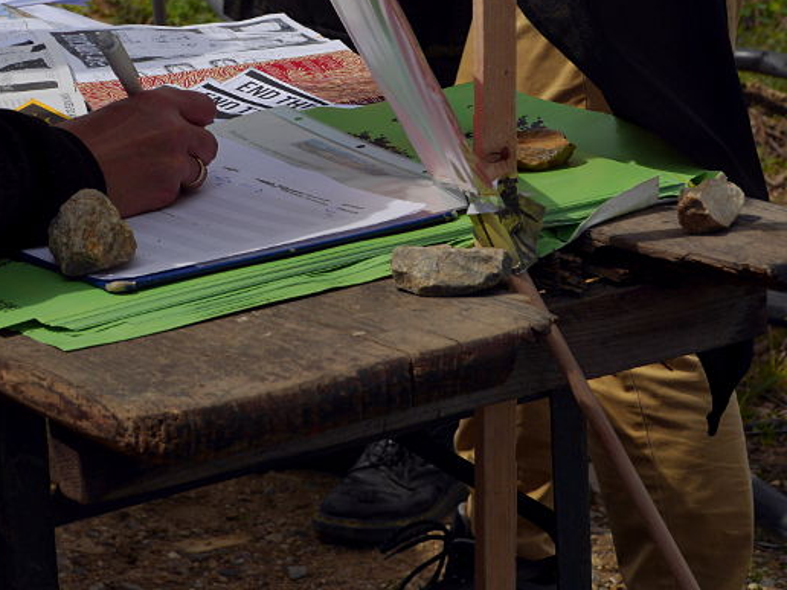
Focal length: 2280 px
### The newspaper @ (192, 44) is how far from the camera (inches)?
Approximately 95.3 in.

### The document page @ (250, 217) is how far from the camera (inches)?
Approximately 69.5 in.

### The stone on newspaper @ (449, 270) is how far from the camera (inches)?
Approximately 63.0 in.

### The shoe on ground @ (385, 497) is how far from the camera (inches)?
Approximately 117.3 in.

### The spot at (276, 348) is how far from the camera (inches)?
Approximately 59.8 in.

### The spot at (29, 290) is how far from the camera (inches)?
Approximately 65.1 in.

